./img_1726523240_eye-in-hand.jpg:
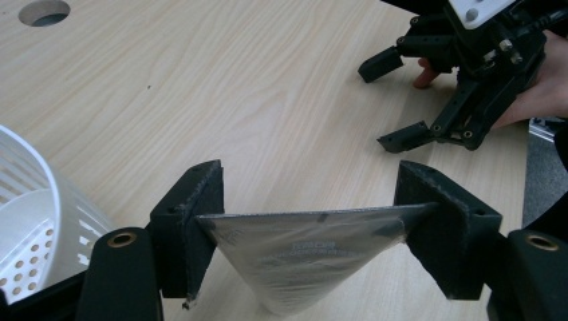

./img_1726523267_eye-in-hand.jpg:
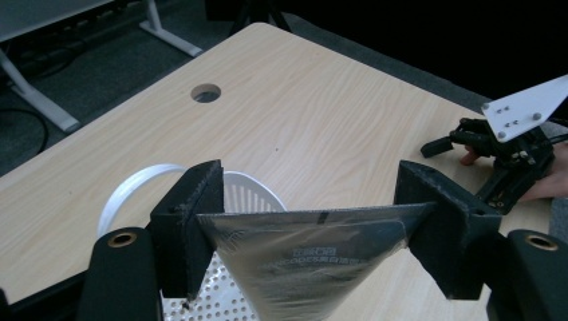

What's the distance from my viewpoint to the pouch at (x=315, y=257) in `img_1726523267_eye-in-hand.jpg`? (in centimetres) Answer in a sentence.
The pouch at (x=315, y=257) in `img_1726523267_eye-in-hand.jpg` is at a depth of 7.7 cm.
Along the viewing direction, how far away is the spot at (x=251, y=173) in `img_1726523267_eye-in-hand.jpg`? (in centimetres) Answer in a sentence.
Measured from the camera, the spot at (x=251, y=173) in `img_1726523267_eye-in-hand.jpg` is 39.3 cm away.
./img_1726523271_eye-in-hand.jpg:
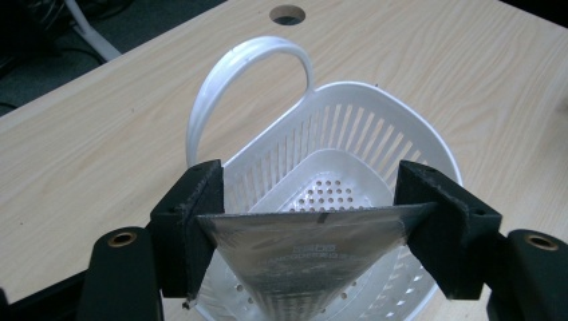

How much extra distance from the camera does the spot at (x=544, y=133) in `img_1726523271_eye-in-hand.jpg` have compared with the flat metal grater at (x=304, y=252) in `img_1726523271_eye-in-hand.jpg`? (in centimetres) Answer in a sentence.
Relative to the camera, the spot at (x=544, y=133) in `img_1726523271_eye-in-hand.jpg` is deeper than the flat metal grater at (x=304, y=252) in `img_1726523271_eye-in-hand.jpg` by 22.8 cm.
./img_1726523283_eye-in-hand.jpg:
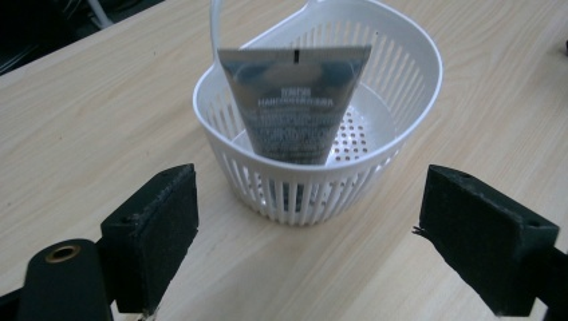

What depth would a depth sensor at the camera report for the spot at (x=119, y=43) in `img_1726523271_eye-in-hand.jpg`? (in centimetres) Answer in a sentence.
The spot at (x=119, y=43) in `img_1726523271_eye-in-hand.jpg` appears at a camera distance of 139.1 cm.
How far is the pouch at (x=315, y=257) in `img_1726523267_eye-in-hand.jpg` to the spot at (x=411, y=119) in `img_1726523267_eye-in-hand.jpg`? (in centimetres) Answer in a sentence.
The Euclidean distance from the pouch at (x=315, y=257) in `img_1726523267_eye-in-hand.jpg` to the spot at (x=411, y=119) in `img_1726523267_eye-in-hand.jpg` measures 45.9 cm.
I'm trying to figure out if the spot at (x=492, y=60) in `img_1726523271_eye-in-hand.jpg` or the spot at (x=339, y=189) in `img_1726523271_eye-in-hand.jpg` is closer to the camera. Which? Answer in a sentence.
For the spot at (x=492, y=60) in `img_1726523271_eye-in-hand.jpg` versus the spot at (x=339, y=189) in `img_1726523271_eye-in-hand.jpg`, closer to the camera is the spot at (x=339, y=189) in `img_1726523271_eye-in-hand.jpg`.
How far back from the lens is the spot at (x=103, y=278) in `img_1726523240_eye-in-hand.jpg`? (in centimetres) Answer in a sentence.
The distance from the camera to the spot at (x=103, y=278) in `img_1726523240_eye-in-hand.jpg` is 5.4 cm.
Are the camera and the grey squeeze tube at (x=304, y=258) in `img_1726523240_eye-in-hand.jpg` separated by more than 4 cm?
yes
